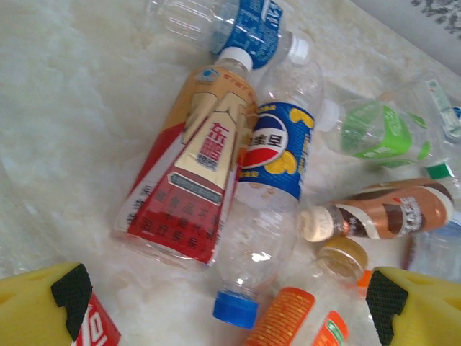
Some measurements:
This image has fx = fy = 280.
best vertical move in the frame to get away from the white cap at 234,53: down
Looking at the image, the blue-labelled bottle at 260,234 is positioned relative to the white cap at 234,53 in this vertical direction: down.
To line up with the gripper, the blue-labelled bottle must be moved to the left in this image.
